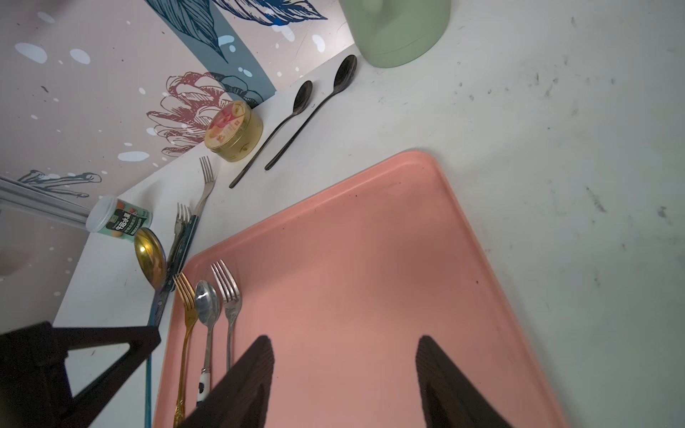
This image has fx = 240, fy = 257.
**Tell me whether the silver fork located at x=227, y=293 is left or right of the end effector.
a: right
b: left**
b

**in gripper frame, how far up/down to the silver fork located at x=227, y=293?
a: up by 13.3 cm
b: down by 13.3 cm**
b

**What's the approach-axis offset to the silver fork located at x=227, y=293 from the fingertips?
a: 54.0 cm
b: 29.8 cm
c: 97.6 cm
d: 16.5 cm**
d

